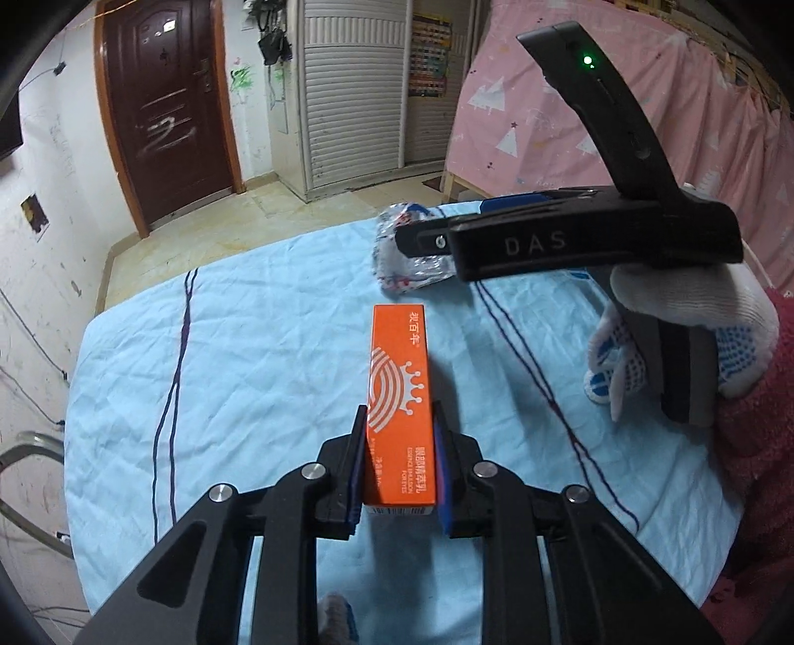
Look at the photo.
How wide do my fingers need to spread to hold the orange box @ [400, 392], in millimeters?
24 mm
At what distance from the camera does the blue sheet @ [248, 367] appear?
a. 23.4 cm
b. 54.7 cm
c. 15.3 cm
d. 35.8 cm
c.
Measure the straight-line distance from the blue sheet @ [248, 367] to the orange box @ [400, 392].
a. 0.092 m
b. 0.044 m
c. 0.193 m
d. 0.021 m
a.
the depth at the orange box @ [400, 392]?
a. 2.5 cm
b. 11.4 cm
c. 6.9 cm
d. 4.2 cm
b.
